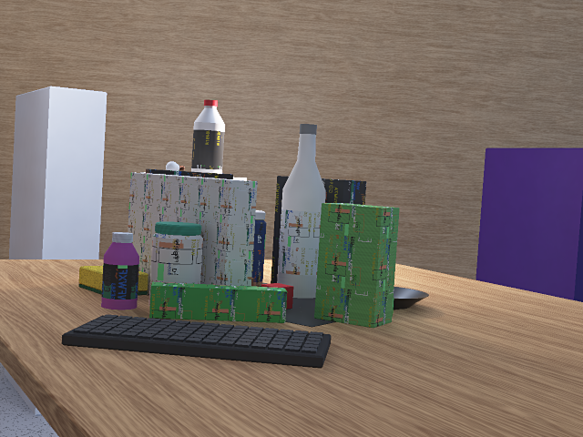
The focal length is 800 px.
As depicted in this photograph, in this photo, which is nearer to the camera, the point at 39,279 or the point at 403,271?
the point at 39,279

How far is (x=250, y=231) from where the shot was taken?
119.3 cm

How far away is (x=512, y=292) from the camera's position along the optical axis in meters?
1.641

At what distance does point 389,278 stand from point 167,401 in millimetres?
526

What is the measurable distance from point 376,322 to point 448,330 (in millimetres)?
107

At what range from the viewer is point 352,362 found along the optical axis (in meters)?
0.927

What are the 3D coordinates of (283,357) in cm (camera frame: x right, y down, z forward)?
(-0.9, 15.4, 89.4)

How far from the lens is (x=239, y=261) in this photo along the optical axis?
46.57 inches

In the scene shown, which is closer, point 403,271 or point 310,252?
point 310,252

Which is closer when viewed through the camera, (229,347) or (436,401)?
(436,401)

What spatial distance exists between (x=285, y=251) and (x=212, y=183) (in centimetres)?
25.3

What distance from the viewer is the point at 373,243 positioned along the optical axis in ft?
3.760

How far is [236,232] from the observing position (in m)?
1.175

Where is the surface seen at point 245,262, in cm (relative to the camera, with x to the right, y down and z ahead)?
(-6.8, 6.5, 119.1)

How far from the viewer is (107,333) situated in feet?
3.038

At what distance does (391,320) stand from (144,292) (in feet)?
1.336

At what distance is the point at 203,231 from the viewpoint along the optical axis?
1208 mm
